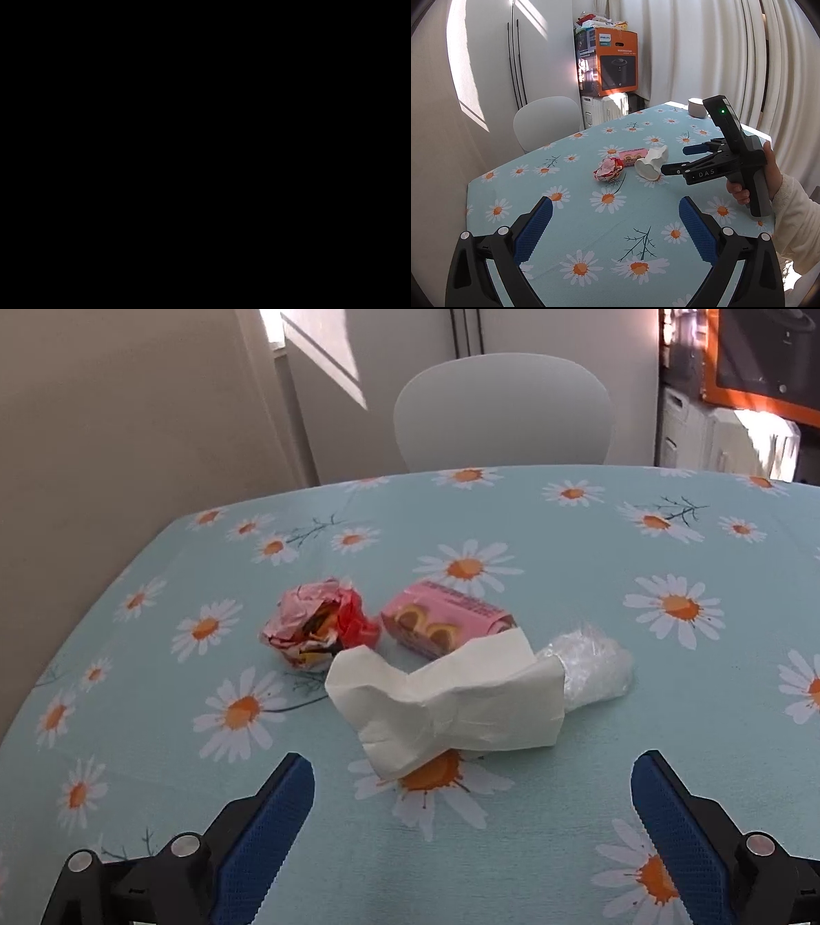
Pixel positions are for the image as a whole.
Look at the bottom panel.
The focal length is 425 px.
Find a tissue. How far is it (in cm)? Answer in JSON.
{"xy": [455, 706], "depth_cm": 13.3}
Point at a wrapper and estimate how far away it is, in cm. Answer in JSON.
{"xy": [317, 624], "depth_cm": 19.2}
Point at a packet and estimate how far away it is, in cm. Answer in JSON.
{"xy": [446, 619], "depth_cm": 18.7}
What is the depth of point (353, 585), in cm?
26.5
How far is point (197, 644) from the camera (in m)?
0.243
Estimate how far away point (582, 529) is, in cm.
28.5
